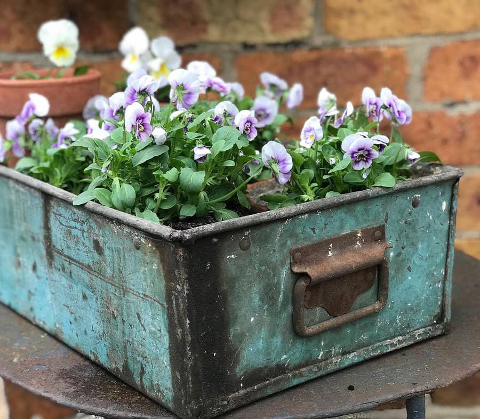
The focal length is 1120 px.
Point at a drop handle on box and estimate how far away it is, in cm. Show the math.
Position in the image: (339, 278)
Opposite edges: (293, 328), (384, 224)
Apparent size = √((384 − 293)² + (328 − 224)²) = 138 px
True size ≈ 11.8 cm
Depth = focal length × true size / apparent size = 1120 × 11.8 / 138 = 95.8 cm
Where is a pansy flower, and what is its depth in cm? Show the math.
Position in the image: (162, 59)
Opposite edges: (161, 87), (164, 36)
Apparent size = √((164 − 161)² + (87 − 36)²) = 51 px
True size ≈ 5.5 cm
Depth = focal length × true size / apparent size = 1120 × 5.5 / 51 = 120.8 cm
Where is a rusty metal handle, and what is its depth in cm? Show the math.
Position in the image: (341, 318)
Opposite edges: (293, 319), (387, 290)
Apparent size = √((387 − 293)² + (319 − 290)²) = 98 px
True size ≈ 8.4 cm
Depth = focal length × true size / apparent size = 1120 × 8.4 / 98 = 96.0 cm
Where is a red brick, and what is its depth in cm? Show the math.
Position in the image: (329, 71)
Opposite edges: (236, 68), (407, 71)
Apparent size = √((407 − 236)² + (71 − 68)²) = 171 px
True size ≈ 20.7 cm
Depth = focal length × true size / apparent size = 1120 × 20.7 / 171 = 135.6 cm
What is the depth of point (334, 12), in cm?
133.5
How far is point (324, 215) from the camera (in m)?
0.939
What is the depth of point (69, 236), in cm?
98.4
